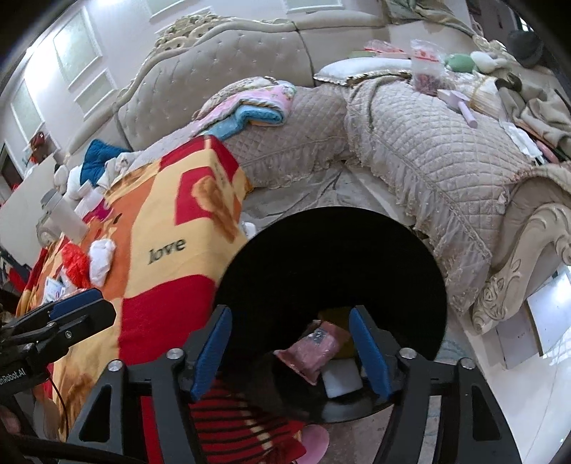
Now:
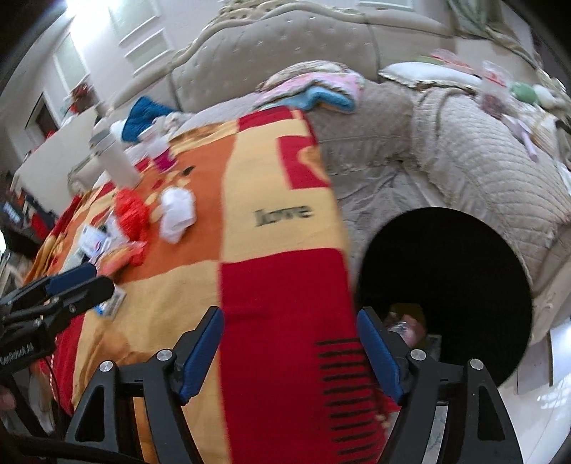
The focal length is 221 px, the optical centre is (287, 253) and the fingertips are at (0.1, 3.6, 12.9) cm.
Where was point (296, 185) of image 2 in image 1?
[180, 220]
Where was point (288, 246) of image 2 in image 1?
[165, 278]
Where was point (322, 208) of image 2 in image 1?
[194, 239]
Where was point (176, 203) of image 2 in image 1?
[97, 254]
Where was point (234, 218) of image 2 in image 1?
[135, 259]
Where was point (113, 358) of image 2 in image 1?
[71, 382]
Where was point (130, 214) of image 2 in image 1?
[72, 266]
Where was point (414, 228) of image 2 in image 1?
[295, 235]
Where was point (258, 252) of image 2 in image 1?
[146, 287]
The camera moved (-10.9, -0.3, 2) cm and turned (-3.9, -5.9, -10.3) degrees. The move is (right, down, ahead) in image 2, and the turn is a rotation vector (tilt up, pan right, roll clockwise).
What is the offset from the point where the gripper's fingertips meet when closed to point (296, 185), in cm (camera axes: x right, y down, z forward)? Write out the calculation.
Same point in image 1: (180, 220)
Lens distortion: too large to triangulate
Depth ≈ 24.6 cm
Right of the camera ≈ 1.1 cm
Down from the camera ≈ -7.9 cm
From the fingertips = (right, down, depth) − fingertips = (1.1, -7.9, 24.6) − (0.1, 3.6, 12.9) = (1.0, -11.5, 11.7) cm
Would the fingertips close on that exact spot? no
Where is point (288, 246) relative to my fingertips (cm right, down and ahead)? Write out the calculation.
Same point in image 1: (165, 278)
Lens distortion: too large to triangulate
Depth ≈ 19.6 cm
Right of the camera = (x − centre x) × depth ÷ focal length = (288 − 287) × 19.6 ÷ 221 = 0.1 cm
Down from the camera = (y − centre y) × depth ÷ focal length = (246 − 253) × 19.6 ÷ 221 = -0.6 cm
From the fingertips = (right, down, depth) − fingertips = (0.1, -0.6, 19.6) − (0.1, 3.6, 12.9) = (0.0, -4.2, 6.7) cm
Would the fingertips close on that exact spot? no
